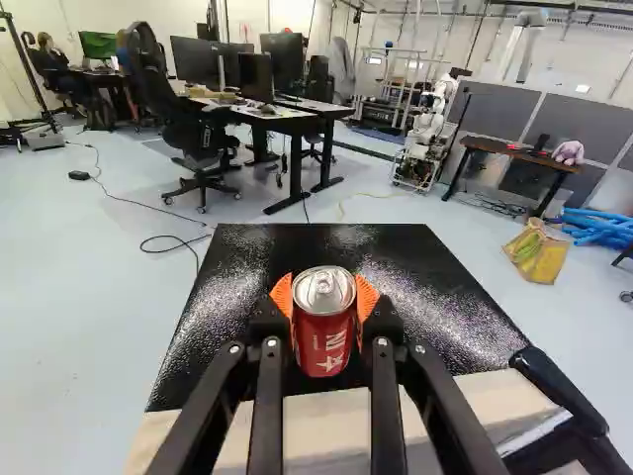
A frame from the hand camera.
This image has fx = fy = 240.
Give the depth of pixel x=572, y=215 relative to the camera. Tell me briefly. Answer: Looking through the camera, pixel x=572, y=215 is about 2469 millimetres away.
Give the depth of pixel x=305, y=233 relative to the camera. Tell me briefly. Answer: Looking through the camera, pixel x=305, y=233 is about 489 millimetres away.
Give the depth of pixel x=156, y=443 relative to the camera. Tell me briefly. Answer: Looking through the camera, pixel x=156, y=443 is about 201 millimetres away.
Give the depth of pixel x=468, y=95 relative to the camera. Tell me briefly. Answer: Looking through the camera, pixel x=468, y=95 is about 2622 millimetres away.
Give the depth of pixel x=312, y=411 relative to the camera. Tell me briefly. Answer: Looking through the camera, pixel x=312, y=411 is about 235 millimetres away.
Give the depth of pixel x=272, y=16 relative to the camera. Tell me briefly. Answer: Looking through the camera, pixel x=272, y=16 is about 5323 millimetres away.
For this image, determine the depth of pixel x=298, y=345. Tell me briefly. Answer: From the lens, pixel x=298, y=345 is about 188 millimetres away.
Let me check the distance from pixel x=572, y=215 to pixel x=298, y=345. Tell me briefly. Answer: A string stretched from pixel x=572, y=215 to pixel x=298, y=345 would measure 3521 millimetres.
